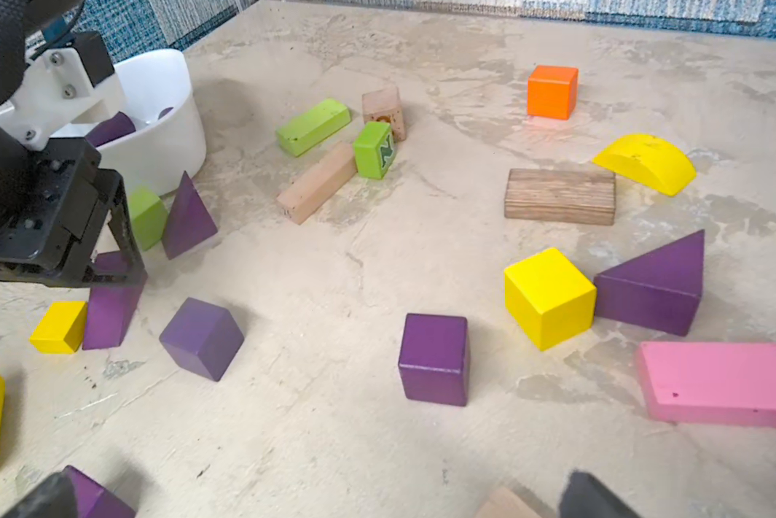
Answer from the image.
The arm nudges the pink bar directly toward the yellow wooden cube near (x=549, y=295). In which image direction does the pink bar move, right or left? left
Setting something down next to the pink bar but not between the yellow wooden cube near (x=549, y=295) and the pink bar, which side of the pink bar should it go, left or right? right
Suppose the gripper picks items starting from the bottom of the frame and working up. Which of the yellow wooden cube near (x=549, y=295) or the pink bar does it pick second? the yellow wooden cube
